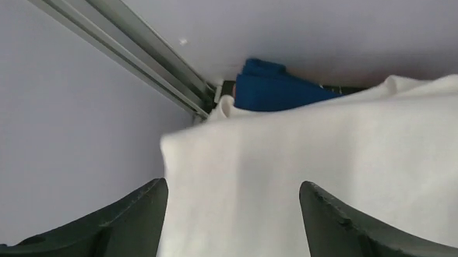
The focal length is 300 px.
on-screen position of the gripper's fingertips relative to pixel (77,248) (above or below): above
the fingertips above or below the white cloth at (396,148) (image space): below
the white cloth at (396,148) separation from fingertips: 4 inches
